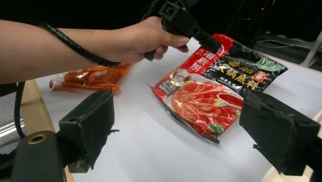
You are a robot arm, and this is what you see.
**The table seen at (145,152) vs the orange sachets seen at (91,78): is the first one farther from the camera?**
No.

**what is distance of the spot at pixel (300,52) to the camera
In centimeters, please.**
Approx. 161.5 cm.

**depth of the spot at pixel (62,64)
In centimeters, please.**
Approx. 26.6 cm.

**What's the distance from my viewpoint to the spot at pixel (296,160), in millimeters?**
Approx. 65 mm.

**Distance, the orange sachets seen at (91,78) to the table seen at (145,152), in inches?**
Approx. 8.5 in.

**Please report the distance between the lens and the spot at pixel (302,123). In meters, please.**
Approx. 0.062 m.

